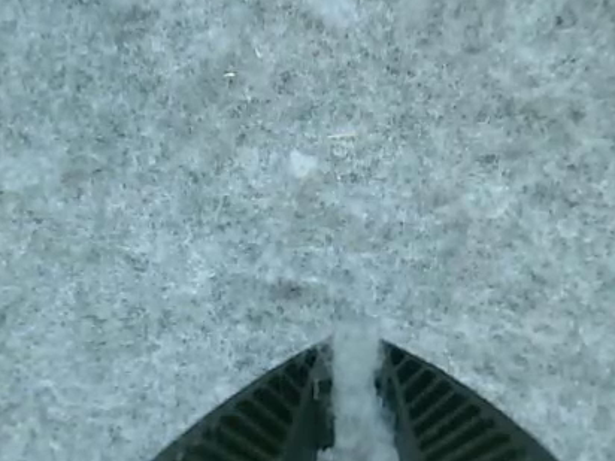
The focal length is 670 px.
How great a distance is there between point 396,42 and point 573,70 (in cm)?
3.5

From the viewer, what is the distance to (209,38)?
0.148 meters

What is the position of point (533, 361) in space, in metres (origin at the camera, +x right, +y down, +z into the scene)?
(0.043, 0.025, 0.124)

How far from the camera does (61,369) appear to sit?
155 mm

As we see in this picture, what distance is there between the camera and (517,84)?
0.420 feet

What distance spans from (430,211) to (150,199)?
61 mm

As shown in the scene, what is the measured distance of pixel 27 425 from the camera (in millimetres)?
157

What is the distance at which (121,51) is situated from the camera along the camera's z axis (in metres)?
0.155

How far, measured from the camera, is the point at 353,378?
0.441 ft

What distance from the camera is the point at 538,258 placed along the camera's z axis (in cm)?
12.5

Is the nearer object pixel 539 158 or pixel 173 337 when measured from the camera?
pixel 539 158

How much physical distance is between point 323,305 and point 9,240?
0.075m

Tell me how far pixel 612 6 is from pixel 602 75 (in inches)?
0.51

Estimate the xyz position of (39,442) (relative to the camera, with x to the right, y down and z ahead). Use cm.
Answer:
(-5.9, 4.7, 15.6)

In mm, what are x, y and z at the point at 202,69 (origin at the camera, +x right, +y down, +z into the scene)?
(-22, -34, 148)

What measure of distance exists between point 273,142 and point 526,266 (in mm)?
57

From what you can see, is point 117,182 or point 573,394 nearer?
point 573,394

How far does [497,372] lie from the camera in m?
0.126

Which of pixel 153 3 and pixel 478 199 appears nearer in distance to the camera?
pixel 478 199

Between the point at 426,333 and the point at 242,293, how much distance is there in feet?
0.129

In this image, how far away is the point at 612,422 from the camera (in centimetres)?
11.9
